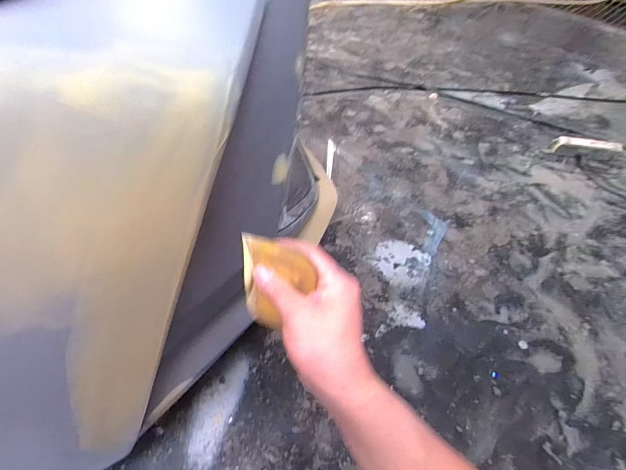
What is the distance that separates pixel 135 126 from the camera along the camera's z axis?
0.197m

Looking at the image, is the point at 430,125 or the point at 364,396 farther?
the point at 430,125

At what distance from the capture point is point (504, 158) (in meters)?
1.108

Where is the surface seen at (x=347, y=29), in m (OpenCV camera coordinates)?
(0.153, -0.928, 1.690)

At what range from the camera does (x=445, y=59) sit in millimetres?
1518

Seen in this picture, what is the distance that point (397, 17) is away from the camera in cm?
177.9

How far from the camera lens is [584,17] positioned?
5.917ft

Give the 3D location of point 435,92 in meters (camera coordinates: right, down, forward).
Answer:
(0.437, -0.508, 1.351)

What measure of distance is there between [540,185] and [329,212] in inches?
28.38

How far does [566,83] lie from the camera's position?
4.430ft

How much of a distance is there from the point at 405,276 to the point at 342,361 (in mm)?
623

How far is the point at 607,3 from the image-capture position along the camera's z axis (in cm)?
186.4

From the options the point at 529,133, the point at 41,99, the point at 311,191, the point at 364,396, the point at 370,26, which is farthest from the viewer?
the point at 370,26

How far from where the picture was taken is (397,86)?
4.545ft

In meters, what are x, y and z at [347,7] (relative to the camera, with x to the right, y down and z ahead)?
(0.165, -1.130, 1.861)

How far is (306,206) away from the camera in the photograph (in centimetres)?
57.3

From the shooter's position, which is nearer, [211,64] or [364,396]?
[211,64]

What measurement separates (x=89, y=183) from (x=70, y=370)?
6.02 inches

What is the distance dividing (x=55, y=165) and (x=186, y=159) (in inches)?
2.91

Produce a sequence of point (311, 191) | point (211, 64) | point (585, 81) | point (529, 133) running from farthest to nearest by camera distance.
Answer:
point (585, 81)
point (529, 133)
point (311, 191)
point (211, 64)

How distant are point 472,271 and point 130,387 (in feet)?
2.519

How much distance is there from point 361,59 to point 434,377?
51.33 inches

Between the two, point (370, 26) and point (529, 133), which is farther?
point (370, 26)
